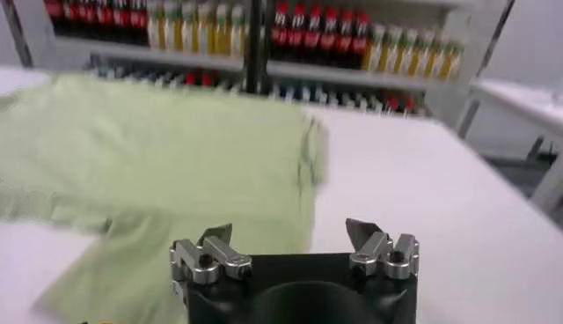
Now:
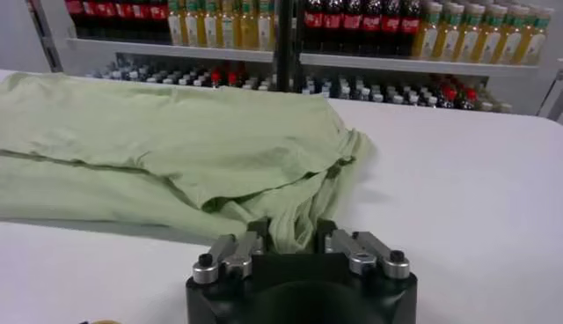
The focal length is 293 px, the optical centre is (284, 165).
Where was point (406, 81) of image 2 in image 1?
[358, 89]
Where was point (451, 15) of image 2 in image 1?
[391, 39]
